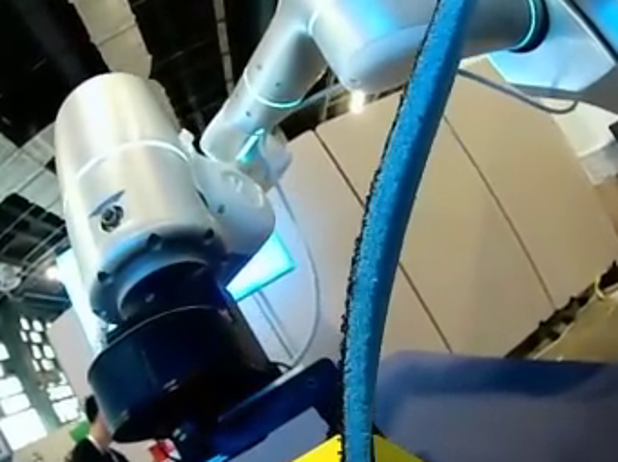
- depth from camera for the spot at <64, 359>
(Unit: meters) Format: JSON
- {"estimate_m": 2.15}
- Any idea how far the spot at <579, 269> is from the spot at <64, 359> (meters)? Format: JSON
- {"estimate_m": 3.64}
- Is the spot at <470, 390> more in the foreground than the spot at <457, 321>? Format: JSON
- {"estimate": true}
